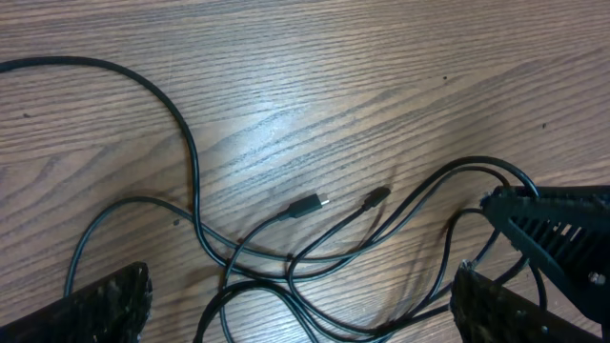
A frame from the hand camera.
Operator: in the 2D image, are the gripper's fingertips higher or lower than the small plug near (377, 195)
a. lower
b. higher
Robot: a
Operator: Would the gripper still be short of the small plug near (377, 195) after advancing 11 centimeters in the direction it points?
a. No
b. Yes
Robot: b
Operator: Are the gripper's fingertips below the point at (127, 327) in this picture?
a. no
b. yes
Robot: a
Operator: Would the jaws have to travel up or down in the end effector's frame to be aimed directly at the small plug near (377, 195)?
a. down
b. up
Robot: a
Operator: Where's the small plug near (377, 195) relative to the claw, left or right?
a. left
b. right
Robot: b
